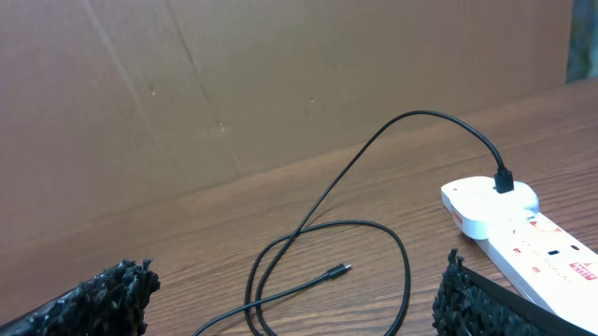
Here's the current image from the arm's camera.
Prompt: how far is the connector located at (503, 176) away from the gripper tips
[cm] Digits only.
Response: 26.3

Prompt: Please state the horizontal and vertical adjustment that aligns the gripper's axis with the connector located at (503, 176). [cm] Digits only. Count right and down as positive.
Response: 18.9, 5.2

